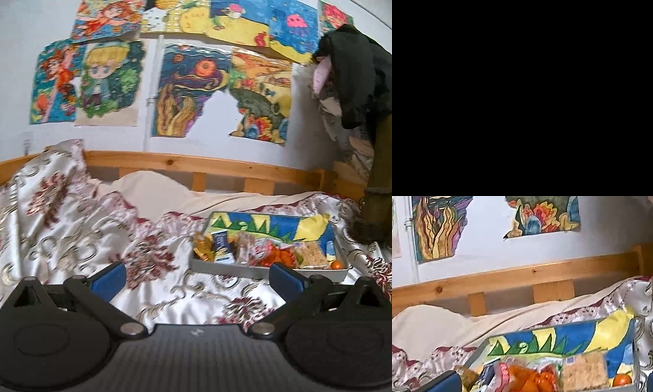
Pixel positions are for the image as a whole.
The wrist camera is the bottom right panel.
<question>How wide should I open the fingers to get around the pale beige crispy square at 586,372?</question>
<answer>~8.3 centimeters</answer>
